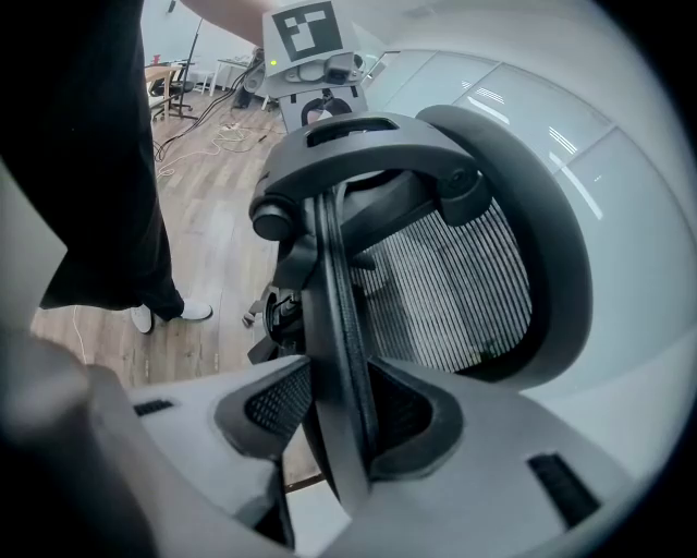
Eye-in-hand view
As far as I can tell, the surface at (200,204) is 98.0 centimeters from the camera.
The distance between the camera and the surface at (239,300) comes out to 92.3 centimeters.
The distance between the camera and the surface at (233,252) comes out to 101.4 centimeters.
The distance from the surface at (232,204) to the surface at (239,300) is 83.0 centimeters.
The range from the camera to the surface at (257,162) is 151.4 centimeters.
The estimated distance from the surface at (203,193) to the surface at (233,252) is 64.8 centimeters.
